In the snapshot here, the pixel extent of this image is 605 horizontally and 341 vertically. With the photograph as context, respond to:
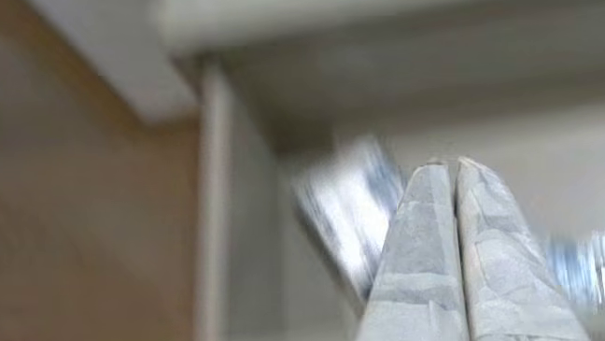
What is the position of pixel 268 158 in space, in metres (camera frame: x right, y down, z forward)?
(-0.032, -0.011, 0.625)

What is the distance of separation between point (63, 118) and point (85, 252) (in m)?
0.32

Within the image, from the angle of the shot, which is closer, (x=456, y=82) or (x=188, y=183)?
(x=456, y=82)

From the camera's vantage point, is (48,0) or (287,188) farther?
(48,0)

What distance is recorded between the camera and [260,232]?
1.834 feet

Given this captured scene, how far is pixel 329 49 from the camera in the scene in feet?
1.75

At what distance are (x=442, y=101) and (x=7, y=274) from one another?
3.094 feet

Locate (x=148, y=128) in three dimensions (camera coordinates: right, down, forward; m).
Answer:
(-0.299, -0.081, 1.275)

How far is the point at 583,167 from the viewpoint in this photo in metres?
0.58

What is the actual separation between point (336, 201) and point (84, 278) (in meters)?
0.73

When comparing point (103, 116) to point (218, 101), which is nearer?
point (218, 101)

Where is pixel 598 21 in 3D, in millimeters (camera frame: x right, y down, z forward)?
(259, -132, 508)

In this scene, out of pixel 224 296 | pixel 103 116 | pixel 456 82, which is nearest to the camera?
pixel 224 296

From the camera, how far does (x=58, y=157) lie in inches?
51.53

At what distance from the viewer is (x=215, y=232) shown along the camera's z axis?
0.47 m

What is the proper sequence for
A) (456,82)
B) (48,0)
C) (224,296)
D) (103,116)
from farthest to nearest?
(103,116), (48,0), (456,82), (224,296)

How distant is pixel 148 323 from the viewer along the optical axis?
3.527 feet

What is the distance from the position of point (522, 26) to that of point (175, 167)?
832 mm

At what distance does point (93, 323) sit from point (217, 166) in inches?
28.79

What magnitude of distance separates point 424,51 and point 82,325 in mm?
841

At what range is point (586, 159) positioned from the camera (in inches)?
22.87

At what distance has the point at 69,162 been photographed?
50.96 inches

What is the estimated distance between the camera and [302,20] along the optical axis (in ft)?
1.63
